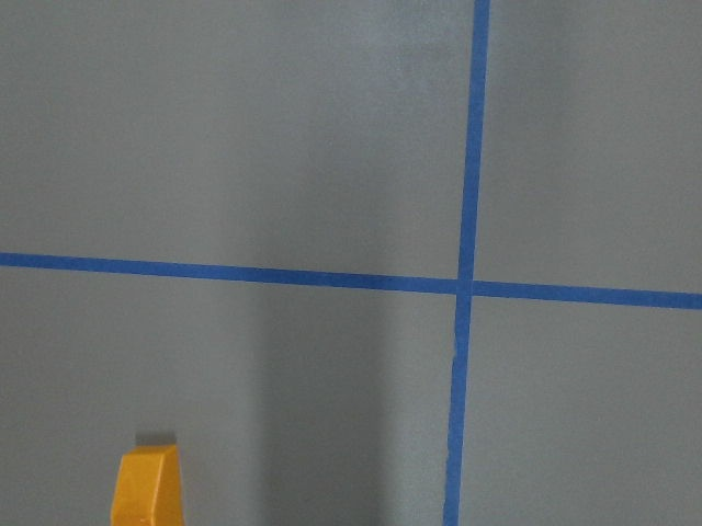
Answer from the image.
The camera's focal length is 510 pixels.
**Is the gap between the camera and the spot at pixel (557,423) smaller than 10 cm?**
Nope.

**The spot at pixel (369,458) — depth (centimeters)? Roughly is fine. Digits only.**
34

**Give me the range from the camera to the spot at pixel (335,414). Use centimeters. Roughly is fine. Digits only.**
35

**depth from camera for the spot at pixel (327,247)
Use centimeters. Roughly is fine. Digits only.**
35

**Give the depth of the spot at pixel (210,473) relative to the camera. Use centimeters. Roughly is fine. Digits only.**
36

**Tell me how far into the scene the spot at pixel (146,424) sits, measured from the camera. Use centimeters. Roughly is fine. Digits only.**
37

